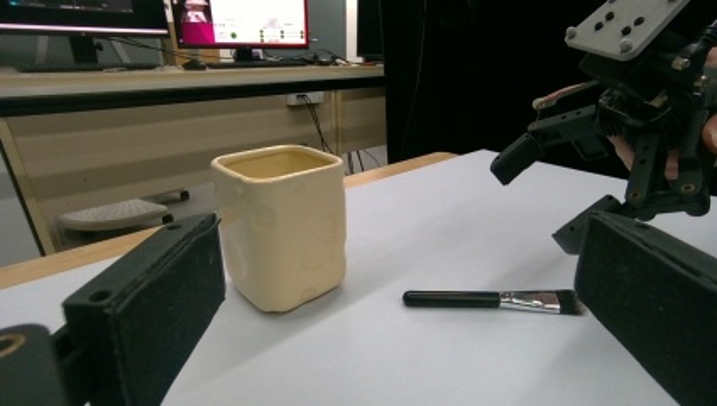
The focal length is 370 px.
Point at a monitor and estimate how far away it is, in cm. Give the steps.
Pixel: (242, 26)
Edge pixels: (175, 30), (306, 30)
Span in pixels = 306 - 175 = 131 px
True span ~ 61.0 cm
Depth = focal length * true span / span in pixels = 370 * 61.0 / 131 = 172.3 cm
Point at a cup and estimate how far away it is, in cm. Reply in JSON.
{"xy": [279, 193], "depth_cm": 23.8}
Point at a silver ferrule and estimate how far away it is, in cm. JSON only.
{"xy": [536, 300], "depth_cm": 28.6}
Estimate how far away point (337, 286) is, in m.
0.315
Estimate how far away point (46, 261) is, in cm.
38.1
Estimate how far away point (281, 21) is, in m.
1.788
